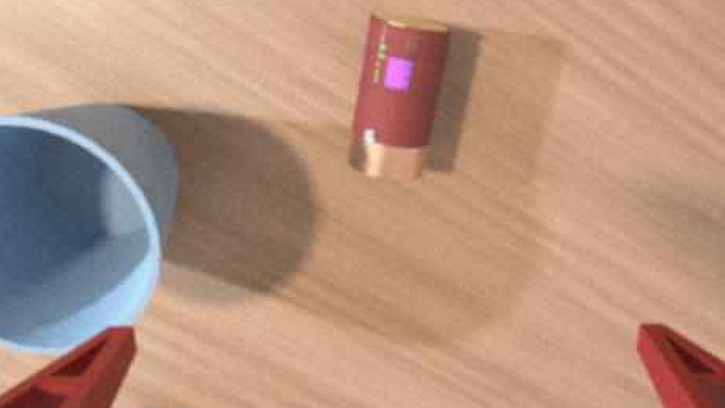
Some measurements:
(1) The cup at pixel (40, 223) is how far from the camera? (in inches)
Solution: From the viewpoint of this photo, the cup at pixel (40, 223) is 13.6 inches away.
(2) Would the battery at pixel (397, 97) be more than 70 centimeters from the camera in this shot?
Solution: no
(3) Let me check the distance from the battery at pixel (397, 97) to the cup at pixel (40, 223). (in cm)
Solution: The actual distance between the battery at pixel (397, 97) and the cup at pixel (40, 223) is close to 16.6 centimeters.
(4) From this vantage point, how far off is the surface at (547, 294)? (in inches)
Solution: The surface at (547, 294) is at a depth of 14.5 inches.
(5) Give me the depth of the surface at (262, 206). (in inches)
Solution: In camera coordinates, the surface at (262, 206) has a depth of 14.1 inches.
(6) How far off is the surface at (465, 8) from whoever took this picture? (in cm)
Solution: The distance between the lens and the surface at (465, 8) is 32.4 centimeters.
